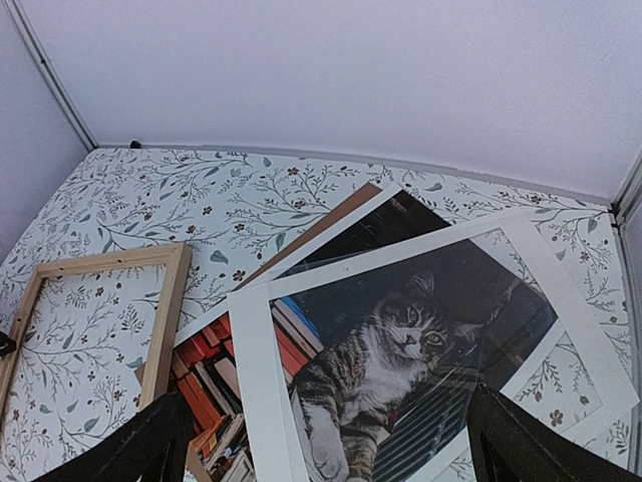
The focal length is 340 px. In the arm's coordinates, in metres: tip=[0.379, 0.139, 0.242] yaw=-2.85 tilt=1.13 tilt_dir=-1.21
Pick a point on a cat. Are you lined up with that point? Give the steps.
Cat: pixel (351, 389)
Spot straight below the gripper: (364, 454)
Error right in the image ≈ -0.008 m
Error up in the image ≈ 0.066 m
Image right, in the arm's axes = (cos(yaw), sin(yaw)) = (cos(-2.85), sin(-2.85)) = (-0.958, -0.287)
Image up, in the arm's axes = (-sin(yaw), cos(yaw)) = (0.287, -0.958)
Move = error right × image right + error up × image up = -0.008 × (-0.958, -0.287) + 0.066 × (0.287, -0.958) = (0.027, -0.061) m
Target = tip + move = (0.379, 0.139) + (0.027, -0.061) = (0.406, 0.078) m
Length of the move = √(0.027² + (-0.061)²) = 0.067 m
Lined up (within 0.02 m)? 0.067 ≥ 0.02, so no
